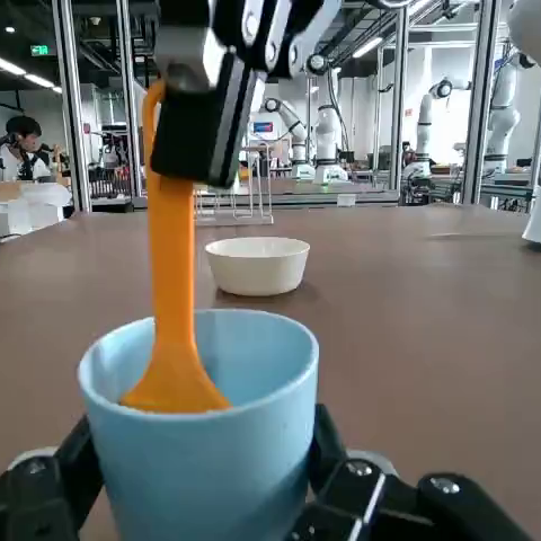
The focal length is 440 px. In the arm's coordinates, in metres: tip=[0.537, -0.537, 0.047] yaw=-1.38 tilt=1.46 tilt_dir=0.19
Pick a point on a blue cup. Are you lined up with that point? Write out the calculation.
Blue cup: pixel (201, 423)
Going straight down, the gripper lands at: (219, 536)
Offset right in the picture ≈ 0.002 m
Offset up in the picture ≈ -0.051 m (measured parallel to the ground, though from here the point appears above the landing spot)
Picture right, in the arm's axes = (cos(yaw), sin(yaw)) = (cos(-1.38), sin(-1.38)) = (0.190, -0.982)
Picture up, in the arm's axes = (-sin(yaw), cos(yaw)) = (0.982, 0.190)
Move = offset right * picture right + offset up * picture up = 0.002 * (0.190, -0.982) + (-0.051) * (0.982, 0.190) = (-0.050, -0.012) m
Goal = tip + move = (0.537, -0.537) + (-0.050, -0.012) = (0.487, -0.549) m
Distance to move = sqrt((-0.050)^2 + (-0.012)^2) = 0.051 m
Lined up (within 0.02 m)? 0.051 >= 0.02, so no
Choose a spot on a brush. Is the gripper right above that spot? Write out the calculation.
Brush: pixel (168, 283)
Going straight down, the gripper lands at: (219, 536)
Offset right in the picture ≈ -0.008 m
Offset up in the picture ≈ -0.021 m (measured parallel to the ground, though from here the point appears above the landing spot)
Picture right, in the arm's axes = (cos(yaw), sin(yaw)) = (cos(-1.38), sin(-1.38)) = (0.190, -0.982)
Picture up, in the arm's axes = (-sin(yaw), cos(yaw)) = (0.982, 0.190)
Move = offset right * picture right + offset up * picture up = -0.008 * (0.190, -0.982) + (-0.021) * (0.982, 0.190) = (-0.022, 0.004) m
Goal = tip + move = (0.537, -0.537) + (-0.022, 0.004) = (0.515, -0.533) m
Distance to move = sqrt((-0.022)^2 + 0.004^2) = 0.022 m
Lined up (within 0.02 m)? 0.022 >= 0.02, so no
